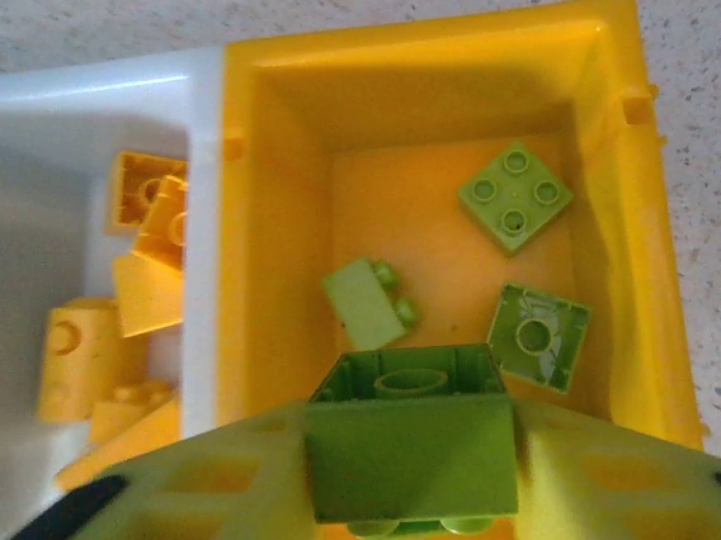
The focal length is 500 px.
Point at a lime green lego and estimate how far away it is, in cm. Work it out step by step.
Location: (514, 197)
Opposite edges: (484, 223), (545, 168)
Span in the image = sqrt((545 - 484)^2 + (223 - 168)^2) = 82 px
True span: about 3.1 cm
Distance from the camera = focal length * true span / span in the image = 500 * 3.1 / 82 = 18.9 cm
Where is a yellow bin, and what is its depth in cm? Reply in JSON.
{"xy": [357, 131], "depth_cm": 19.5}
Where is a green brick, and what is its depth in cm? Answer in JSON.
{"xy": [410, 435], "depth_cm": 7.6}
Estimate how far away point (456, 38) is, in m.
0.141
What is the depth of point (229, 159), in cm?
14.3
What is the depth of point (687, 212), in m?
0.197
